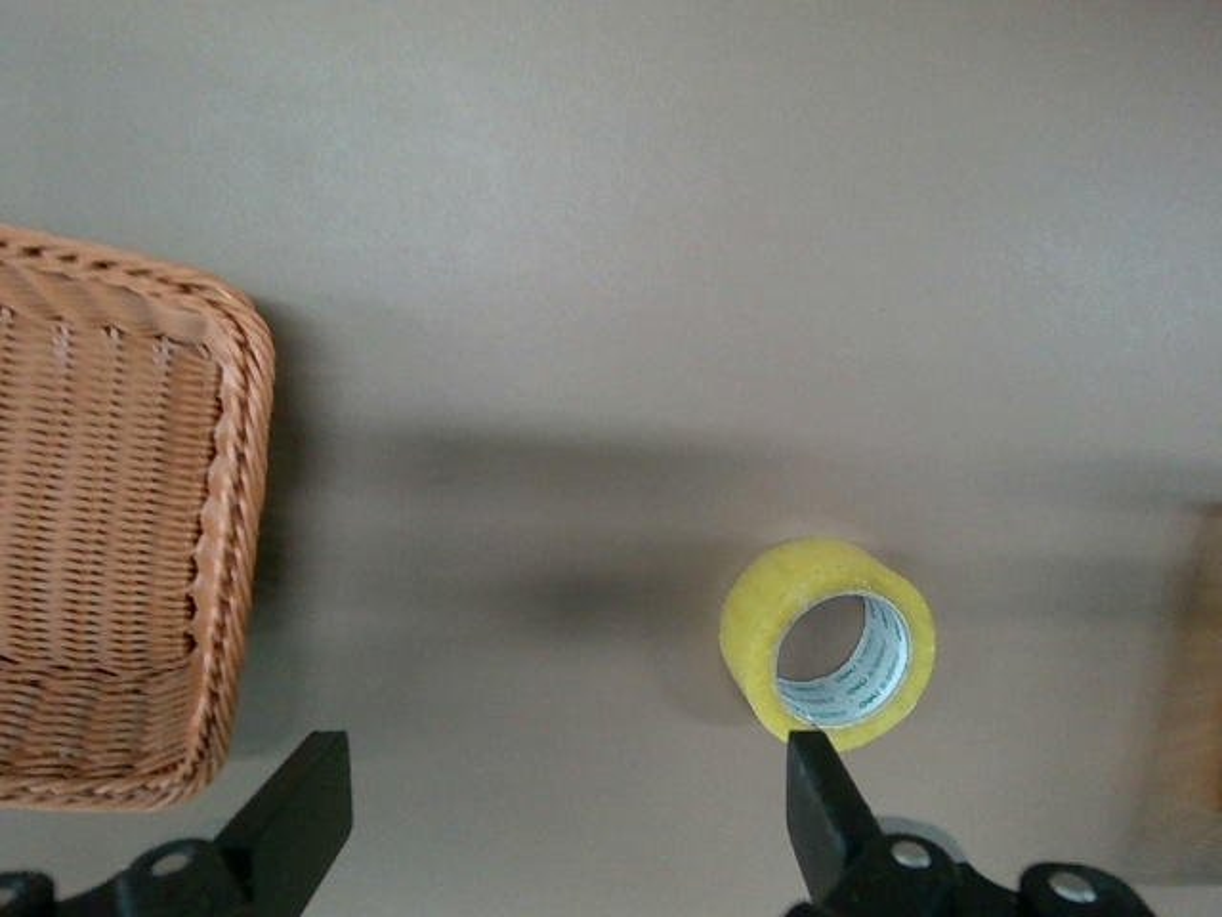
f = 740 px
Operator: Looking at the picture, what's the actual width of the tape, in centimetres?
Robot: 11.7
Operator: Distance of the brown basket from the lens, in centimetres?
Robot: 34.3
